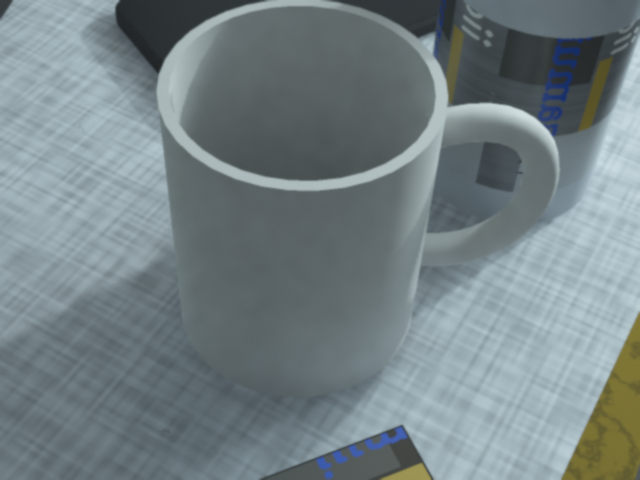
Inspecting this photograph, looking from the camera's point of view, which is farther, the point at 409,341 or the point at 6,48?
the point at 6,48

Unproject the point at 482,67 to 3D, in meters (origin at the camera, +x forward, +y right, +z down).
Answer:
(0.299, 0.048, -0.051)

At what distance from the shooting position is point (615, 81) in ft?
1.001

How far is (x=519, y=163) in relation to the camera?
0.319m

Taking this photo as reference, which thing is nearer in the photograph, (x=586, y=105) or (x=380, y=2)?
(x=586, y=105)

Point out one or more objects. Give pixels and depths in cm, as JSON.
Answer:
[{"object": "mug", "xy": [323, 245], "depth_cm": 24.3}]

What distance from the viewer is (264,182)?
0.229 meters

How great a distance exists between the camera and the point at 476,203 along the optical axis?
33.8cm

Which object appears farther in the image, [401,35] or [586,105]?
[586,105]

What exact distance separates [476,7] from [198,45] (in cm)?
8.1

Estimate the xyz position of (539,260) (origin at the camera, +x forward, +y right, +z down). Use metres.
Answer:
(0.330, 0.071, 0.007)

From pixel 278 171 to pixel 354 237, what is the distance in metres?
0.081

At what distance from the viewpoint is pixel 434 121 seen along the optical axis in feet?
0.803

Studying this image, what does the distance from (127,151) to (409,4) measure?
130 millimetres

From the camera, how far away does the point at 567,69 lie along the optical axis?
0.291 metres

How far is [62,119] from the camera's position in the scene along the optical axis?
1.202 feet

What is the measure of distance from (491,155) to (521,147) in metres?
0.051

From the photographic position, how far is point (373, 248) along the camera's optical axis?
25.1 cm
